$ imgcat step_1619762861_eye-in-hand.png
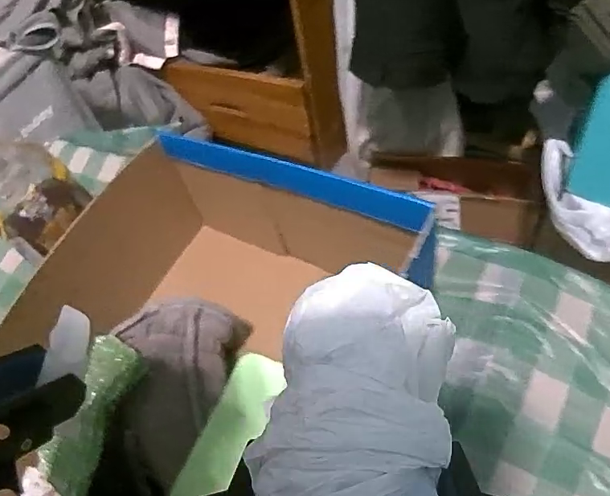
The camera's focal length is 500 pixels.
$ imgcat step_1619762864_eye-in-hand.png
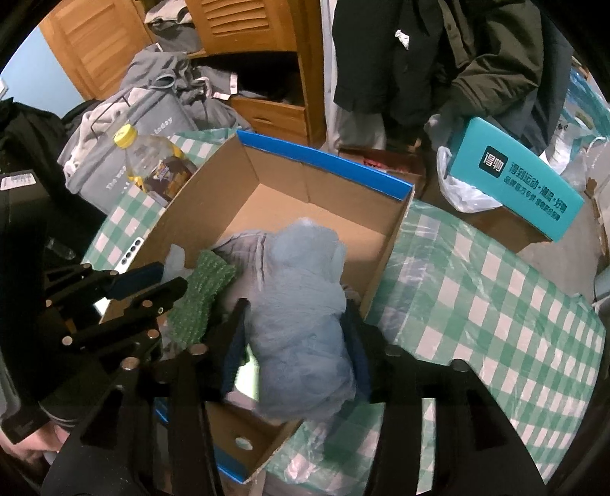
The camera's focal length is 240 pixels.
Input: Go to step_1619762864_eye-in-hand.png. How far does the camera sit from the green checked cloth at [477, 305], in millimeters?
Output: 242
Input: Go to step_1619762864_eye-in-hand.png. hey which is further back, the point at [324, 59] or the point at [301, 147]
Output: point at [324, 59]
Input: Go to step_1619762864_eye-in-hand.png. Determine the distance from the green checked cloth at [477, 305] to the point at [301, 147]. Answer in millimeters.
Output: 304
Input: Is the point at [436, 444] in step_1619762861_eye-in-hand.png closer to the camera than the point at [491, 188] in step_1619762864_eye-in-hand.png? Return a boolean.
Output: True
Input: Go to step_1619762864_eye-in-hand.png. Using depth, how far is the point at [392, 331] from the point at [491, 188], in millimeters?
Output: 364
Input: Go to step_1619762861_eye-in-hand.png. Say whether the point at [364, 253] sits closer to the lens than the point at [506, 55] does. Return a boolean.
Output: True
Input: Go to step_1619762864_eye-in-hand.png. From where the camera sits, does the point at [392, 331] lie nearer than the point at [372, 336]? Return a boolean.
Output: False
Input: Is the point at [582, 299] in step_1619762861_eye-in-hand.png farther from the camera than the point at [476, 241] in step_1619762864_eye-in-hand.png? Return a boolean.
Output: True
